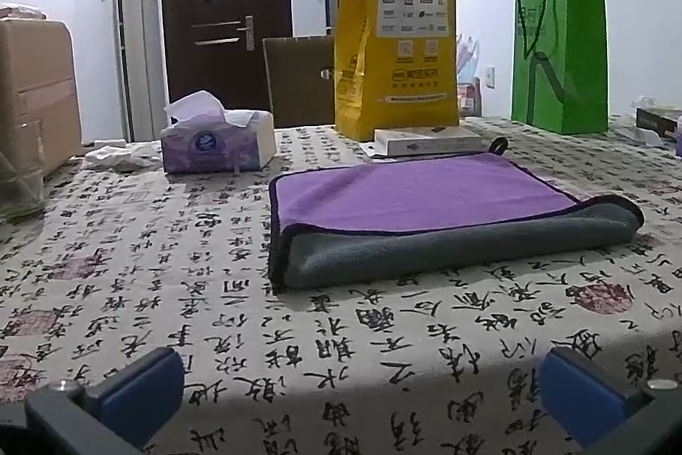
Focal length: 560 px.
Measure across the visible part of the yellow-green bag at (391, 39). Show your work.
True span ≈ 19.3 cm
Edges: (335, 40), (455, 38)
Apparent span = √((455 - 335)² + (40 - 38)²) = 120 px
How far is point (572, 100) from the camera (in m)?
0.858
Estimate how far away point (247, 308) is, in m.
0.350
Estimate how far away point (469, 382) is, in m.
0.275
